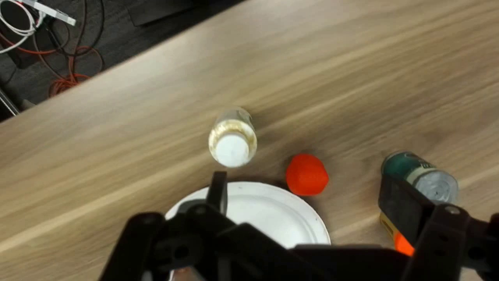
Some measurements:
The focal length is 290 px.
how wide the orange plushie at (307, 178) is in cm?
4.2
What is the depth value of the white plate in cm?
34.3
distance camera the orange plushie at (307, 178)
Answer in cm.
29.1
